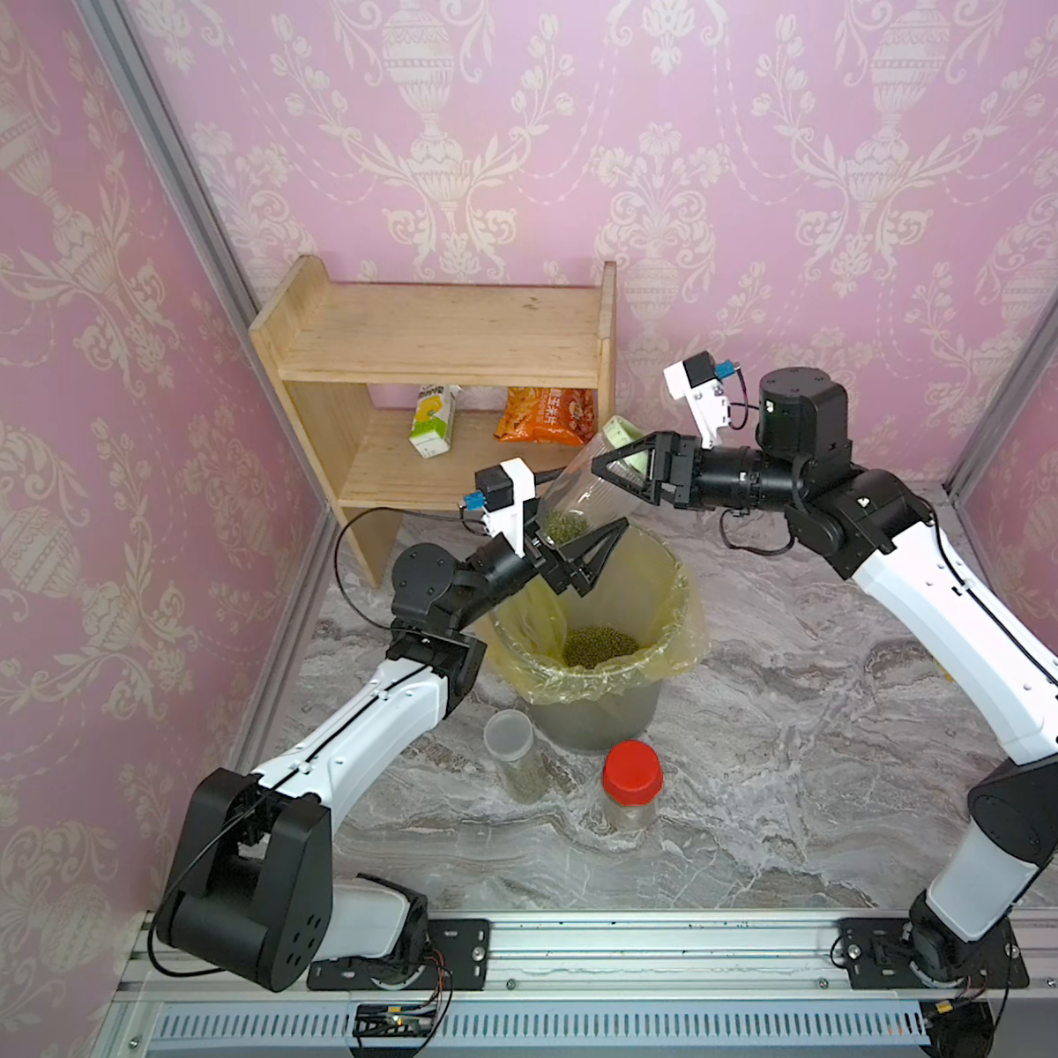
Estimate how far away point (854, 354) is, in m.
1.045
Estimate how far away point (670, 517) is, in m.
1.180
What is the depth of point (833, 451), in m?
0.536
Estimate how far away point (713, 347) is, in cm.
103.3
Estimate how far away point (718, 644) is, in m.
1.020
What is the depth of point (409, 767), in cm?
89.7
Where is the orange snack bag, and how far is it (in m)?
(527, 414), 0.972 m
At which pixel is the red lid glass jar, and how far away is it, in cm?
(633, 772), 76.1 cm
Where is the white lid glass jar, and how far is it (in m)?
(509, 734), 0.742 m
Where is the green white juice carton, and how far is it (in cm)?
(435, 406), 97.1 cm
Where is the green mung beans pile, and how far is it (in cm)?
(584, 647), 97.2 cm
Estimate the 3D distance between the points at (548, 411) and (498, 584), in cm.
40.2
